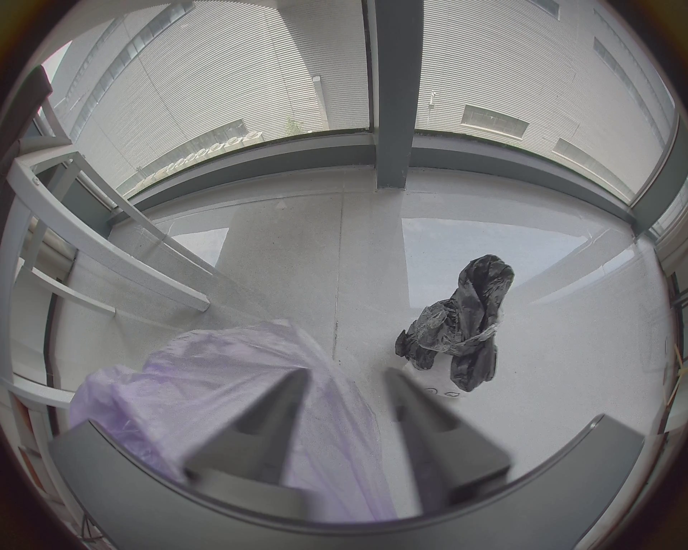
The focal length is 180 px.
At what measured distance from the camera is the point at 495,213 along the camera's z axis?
0.996 feet

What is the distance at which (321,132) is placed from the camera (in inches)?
15.67

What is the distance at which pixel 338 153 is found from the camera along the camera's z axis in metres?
0.38

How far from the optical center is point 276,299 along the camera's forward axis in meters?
0.30

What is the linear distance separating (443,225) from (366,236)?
5.74 inches

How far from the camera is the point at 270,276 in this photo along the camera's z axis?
12.39 inches

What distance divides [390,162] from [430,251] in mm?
181

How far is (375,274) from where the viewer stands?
28.8cm

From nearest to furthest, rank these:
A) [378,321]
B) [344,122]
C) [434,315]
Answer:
[434,315], [378,321], [344,122]

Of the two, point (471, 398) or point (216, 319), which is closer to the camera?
point (471, 398)

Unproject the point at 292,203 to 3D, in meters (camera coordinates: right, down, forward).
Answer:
(-0.107, -0.157, 0.373)

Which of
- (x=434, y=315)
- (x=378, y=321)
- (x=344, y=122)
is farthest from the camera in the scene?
(x=344, y=122)

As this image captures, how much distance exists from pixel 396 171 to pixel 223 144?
1.643 feet

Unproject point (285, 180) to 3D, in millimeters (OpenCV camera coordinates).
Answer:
(-137, -234, 408)

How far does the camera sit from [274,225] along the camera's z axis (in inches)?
14.08

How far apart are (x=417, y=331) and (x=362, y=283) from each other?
0.12 m

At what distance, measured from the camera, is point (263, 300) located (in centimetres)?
30.0

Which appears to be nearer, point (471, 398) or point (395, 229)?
point (471, 398)

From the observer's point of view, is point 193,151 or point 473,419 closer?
point 473,419

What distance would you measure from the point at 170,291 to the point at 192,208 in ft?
1.14

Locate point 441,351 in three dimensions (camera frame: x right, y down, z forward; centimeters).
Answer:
(9.6, 7.2, 16.2)

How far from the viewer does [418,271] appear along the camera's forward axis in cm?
27.9

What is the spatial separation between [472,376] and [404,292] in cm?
15.8
